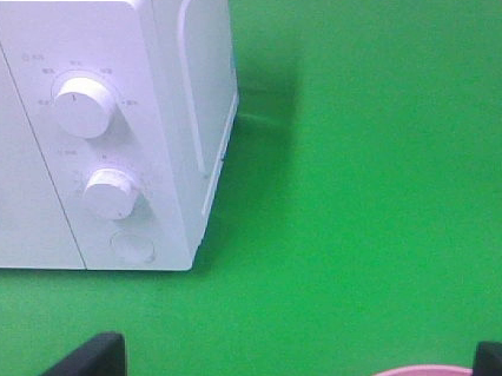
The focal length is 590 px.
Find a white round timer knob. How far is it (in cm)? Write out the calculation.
Position in the image: (83, 104)
Opposite edges: (70, 134), (97, 81)
Span in pixels = √((97 − 70)² + (134 − 81)²) = 59 px
Real span ≈ 4.0 cm
Depth = focal length × real span ÷ span in pixels = 590 × 4.0 ÷ 59 = 40.0 cm
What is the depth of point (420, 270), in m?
0.527
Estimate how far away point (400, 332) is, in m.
0.478
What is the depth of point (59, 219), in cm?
47.2
